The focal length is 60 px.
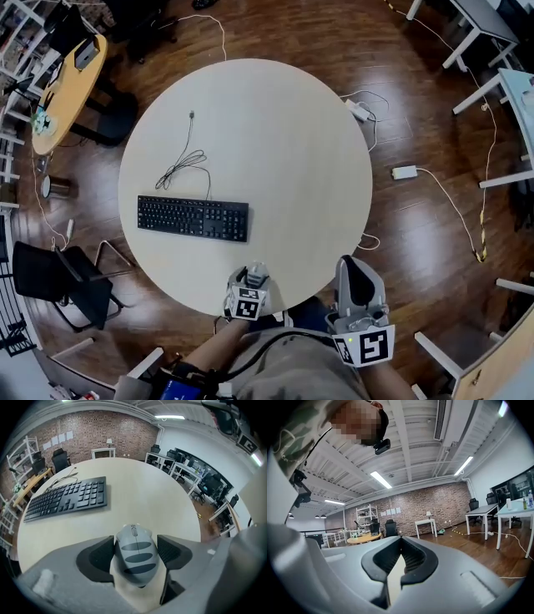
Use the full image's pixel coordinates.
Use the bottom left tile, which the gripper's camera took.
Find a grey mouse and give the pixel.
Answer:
(135,553)

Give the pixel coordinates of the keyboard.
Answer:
(65, 498)

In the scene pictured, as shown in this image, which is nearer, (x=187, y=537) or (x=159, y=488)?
(x=187, y=537)

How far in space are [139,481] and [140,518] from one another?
185 millimetres

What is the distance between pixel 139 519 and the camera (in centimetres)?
16.0

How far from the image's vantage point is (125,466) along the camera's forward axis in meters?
0.38

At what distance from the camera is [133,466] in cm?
41.0

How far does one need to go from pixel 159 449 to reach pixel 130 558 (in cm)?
388.2

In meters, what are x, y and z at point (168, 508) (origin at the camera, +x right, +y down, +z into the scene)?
(0.116, 0.009, 0.200)

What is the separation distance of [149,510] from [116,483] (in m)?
0.17

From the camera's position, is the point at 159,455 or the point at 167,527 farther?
the point at 159,455

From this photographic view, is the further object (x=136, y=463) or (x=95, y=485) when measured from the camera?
(x=136, y=463)

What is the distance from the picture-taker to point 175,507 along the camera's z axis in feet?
0.68

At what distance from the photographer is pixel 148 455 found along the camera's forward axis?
103.56 inches

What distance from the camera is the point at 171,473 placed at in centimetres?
145.2

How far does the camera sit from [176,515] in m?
0.18

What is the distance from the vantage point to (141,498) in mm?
208

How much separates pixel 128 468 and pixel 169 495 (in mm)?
298

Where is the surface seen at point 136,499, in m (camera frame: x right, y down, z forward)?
(0.007, -0.019, 0.202)
